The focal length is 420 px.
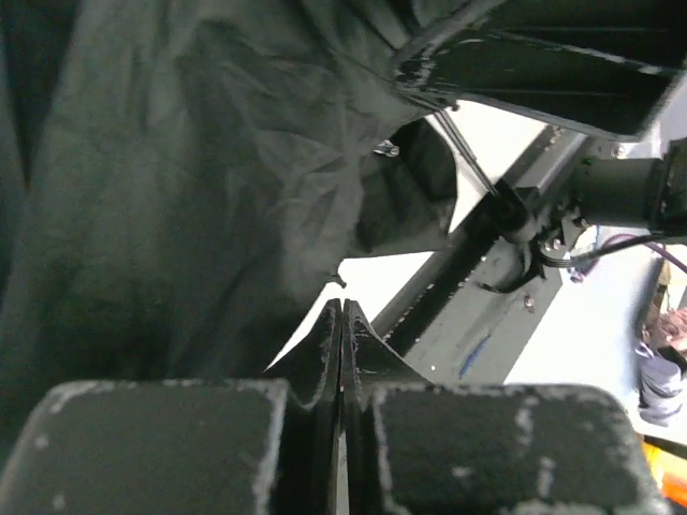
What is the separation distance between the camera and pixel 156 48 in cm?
13.9

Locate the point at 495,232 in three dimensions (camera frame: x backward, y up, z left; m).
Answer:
(-0.325, 0.022, -0.115)

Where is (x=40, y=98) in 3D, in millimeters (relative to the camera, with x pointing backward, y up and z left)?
(-124, 49, 92)

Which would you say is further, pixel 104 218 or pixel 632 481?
pixel 104 218

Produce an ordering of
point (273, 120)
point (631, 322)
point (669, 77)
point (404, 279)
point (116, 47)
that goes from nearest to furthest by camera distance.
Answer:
point (669, 77), point (116, 47), point (273, 120), point (404, 279), point (631, 322)

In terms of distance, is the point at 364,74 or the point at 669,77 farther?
the point at 364,74

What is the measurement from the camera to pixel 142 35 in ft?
0.445

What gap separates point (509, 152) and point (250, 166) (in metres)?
0.237

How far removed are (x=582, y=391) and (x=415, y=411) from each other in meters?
0.014

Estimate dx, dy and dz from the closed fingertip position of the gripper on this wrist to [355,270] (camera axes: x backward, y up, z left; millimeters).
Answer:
(-80, 12, -7)

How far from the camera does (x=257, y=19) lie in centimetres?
15.7

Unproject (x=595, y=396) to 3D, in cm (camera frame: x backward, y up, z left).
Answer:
(-3.4, -1.1, -2.0)

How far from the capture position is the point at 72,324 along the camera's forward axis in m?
0.135

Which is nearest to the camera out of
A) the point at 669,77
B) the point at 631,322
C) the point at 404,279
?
the point at 669,77

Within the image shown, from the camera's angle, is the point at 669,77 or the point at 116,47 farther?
the point at 116,47

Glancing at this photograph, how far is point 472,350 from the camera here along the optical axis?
0.320 m

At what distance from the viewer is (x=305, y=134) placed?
171 mm

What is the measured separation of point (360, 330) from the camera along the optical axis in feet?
0.373

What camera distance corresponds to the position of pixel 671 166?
333 mm

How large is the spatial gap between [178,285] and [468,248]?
219 millimetres

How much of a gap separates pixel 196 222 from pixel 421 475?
0.140 meters

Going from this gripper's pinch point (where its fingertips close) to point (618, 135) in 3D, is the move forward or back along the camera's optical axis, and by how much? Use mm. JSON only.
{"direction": "back", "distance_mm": 25}

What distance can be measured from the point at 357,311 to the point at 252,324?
0.049m

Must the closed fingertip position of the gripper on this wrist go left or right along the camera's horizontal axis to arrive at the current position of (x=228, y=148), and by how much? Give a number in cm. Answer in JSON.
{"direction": "left", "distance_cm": 4.3}

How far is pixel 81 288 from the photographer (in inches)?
5.33

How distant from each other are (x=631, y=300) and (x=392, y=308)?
0.529 m

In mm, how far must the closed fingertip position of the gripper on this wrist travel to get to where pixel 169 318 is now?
62
